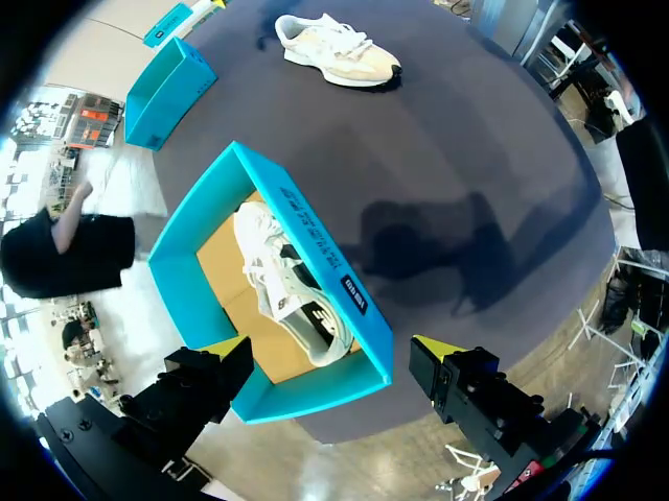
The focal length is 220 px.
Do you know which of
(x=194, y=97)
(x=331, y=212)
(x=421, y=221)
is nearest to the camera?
(x=421, y=221)

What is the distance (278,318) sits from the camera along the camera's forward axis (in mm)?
269

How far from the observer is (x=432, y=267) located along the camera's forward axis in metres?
0.34

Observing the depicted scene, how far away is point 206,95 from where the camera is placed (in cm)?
42.3

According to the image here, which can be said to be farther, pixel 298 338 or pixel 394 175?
pixel 394 175

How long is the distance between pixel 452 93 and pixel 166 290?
26.19 inches

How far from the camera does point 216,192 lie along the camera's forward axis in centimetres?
31.9

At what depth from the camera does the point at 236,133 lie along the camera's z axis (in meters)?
0.40

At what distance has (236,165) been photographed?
11.45 inches

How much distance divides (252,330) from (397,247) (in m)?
0.33

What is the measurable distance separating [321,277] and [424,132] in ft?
0.99

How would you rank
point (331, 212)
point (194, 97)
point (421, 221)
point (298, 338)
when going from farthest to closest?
1. point (194, 97)
2. point (331, 212)
3. point (421, 221)
4. point (298, 338)

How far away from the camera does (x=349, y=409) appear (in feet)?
1.30

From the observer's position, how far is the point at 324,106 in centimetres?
35.3

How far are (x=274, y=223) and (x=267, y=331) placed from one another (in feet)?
0.76

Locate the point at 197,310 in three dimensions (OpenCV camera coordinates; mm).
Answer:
(-274, 110, 378)

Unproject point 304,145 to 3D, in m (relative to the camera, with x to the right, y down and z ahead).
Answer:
(-0.051, -0.204, 0.370)

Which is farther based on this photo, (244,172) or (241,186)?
(241,186)

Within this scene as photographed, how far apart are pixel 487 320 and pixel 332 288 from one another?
300 millimetres

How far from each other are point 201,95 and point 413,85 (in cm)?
56.5

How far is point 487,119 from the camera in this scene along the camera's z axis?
0.28 m

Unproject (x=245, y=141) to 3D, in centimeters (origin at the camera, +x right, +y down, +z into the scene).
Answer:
(-18.7, -24.5, 40.1)

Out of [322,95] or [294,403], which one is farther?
[322,95]
